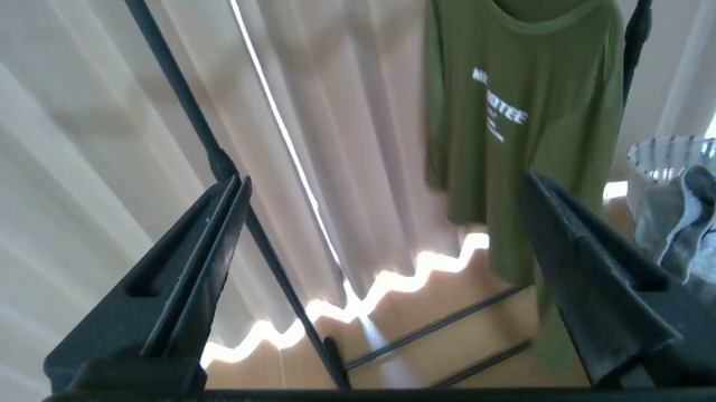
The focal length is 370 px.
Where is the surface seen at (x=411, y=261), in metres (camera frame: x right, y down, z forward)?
(0.174, 0.190, 1.121)

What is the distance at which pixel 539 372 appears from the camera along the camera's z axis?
97.4cm

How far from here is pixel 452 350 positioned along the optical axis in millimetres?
1066

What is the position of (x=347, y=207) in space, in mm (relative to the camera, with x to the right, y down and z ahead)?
(-17, 18, 918)

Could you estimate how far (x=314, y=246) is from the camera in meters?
0.96

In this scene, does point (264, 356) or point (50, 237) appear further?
point (264, 356)

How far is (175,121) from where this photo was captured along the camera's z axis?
684 mm

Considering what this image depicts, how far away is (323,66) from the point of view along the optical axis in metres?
0.70

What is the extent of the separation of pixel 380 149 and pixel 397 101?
11.7 cm

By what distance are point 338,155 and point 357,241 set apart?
0.28m

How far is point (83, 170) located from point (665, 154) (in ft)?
4.11

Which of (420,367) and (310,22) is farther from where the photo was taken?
(420,367)

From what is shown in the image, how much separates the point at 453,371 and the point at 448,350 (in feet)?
0.20

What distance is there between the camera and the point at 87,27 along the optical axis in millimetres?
562

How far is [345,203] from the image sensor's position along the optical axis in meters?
0.91

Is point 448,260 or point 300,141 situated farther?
point 448,260

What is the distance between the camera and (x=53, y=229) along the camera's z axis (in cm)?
74.1

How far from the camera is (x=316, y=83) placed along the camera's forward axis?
71.4 centimetres

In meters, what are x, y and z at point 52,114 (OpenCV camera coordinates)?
(-0.514, -0.145, 0.618)

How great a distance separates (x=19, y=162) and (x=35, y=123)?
0.09 m

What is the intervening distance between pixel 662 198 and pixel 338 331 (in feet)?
3.01
